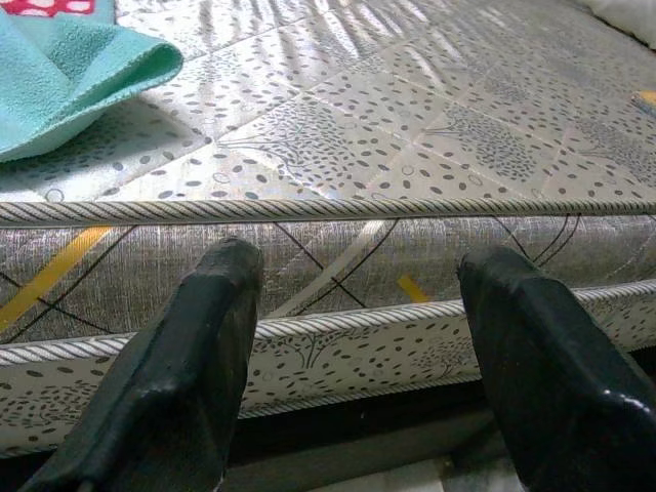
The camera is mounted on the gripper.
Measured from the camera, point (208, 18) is 0.426 meters away.
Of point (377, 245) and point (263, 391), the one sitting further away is point (263, 391).
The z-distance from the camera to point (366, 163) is 0.293 meters.
